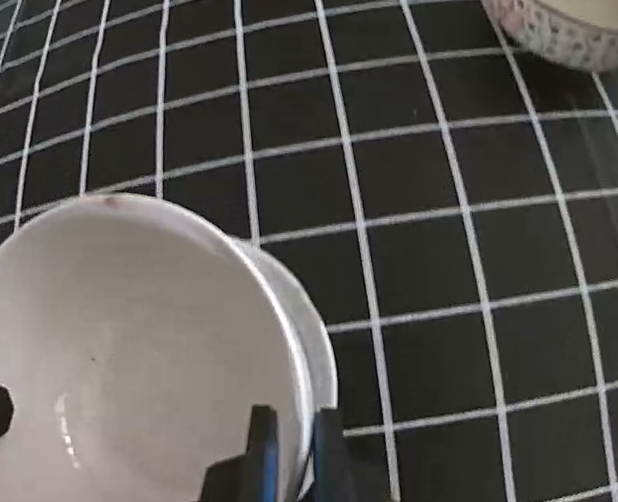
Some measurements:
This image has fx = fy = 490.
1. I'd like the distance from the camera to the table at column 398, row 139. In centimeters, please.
23.1
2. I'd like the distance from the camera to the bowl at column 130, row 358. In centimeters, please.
14.3
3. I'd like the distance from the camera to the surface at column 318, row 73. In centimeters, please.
25.0
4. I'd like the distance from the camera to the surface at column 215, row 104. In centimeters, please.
25.4
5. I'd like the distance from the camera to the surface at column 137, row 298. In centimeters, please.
13.9
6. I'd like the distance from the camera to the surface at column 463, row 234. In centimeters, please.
21.1
